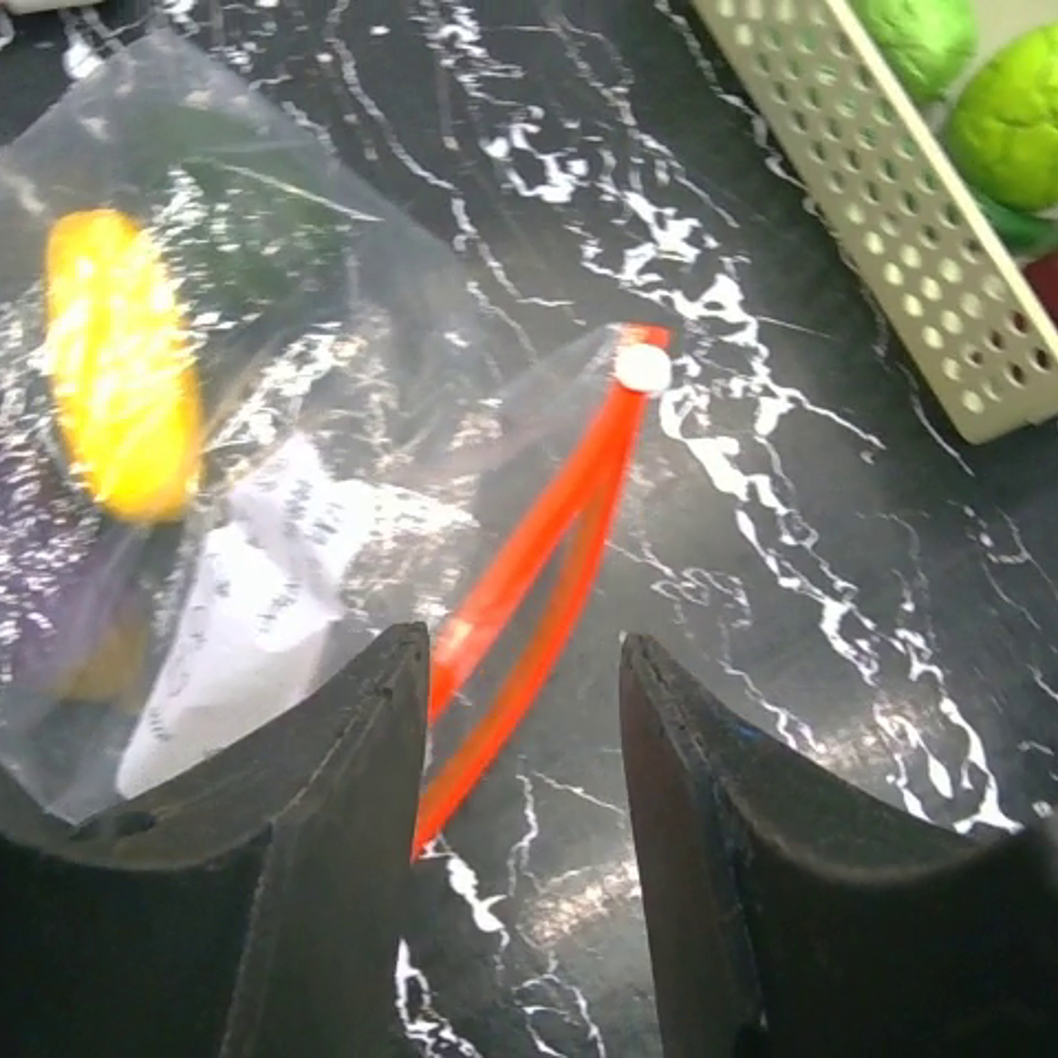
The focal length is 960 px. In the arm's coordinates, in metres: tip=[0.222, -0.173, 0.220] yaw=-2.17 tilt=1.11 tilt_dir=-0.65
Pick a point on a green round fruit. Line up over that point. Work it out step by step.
Green round fruit: at (1054, 100)
Going straight down, the gripper lands at: (469, 712)
Error right in the image ≈ 0.213 m
Error up in the image ≈ 0.225 m
Image right, in the arm's axes = (cos(yaw), sin(yaw)) = (cos(-2.17), sin(-2.17)) = (-0.564, -0.826)
Image up, in the arm's axes = (-sin(yaw), cos(yaw)) = (0.826, -0.564)
Move = error right · image right + error up · image up = 0.213 · (-0.564, -0.826) + 0.225 · (0.826, -0.564) = (0.066, -0.303) m
Target = tip + move = (0.222, -0.173) + (0.066, -0.303) = (0.288, -0.476) m
Distance to move = √(0.066² + (-0.303)²) = 0.310 m
Lined up before the move (within 0.02 m)? 0.310 ≥ 0.02, so no
